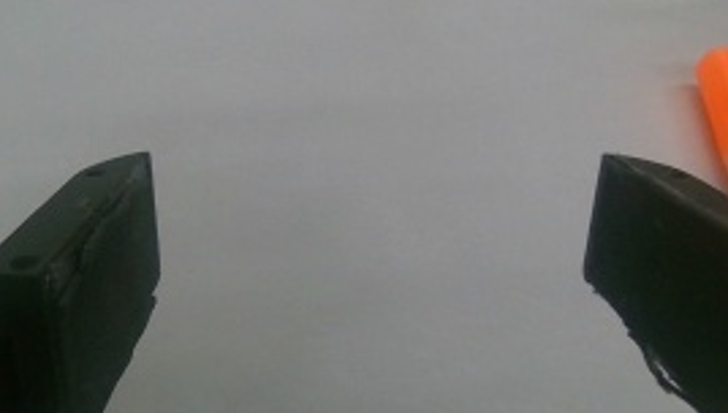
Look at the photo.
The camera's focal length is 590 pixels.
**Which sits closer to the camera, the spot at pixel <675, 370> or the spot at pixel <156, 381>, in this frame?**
spot at pixel <675, 370>

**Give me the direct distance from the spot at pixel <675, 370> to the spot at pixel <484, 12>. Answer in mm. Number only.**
161

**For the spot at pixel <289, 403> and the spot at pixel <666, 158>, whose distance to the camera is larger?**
spot at pixel <666, 158>

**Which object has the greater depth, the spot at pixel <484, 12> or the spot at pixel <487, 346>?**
spot at pixel <484, 12>

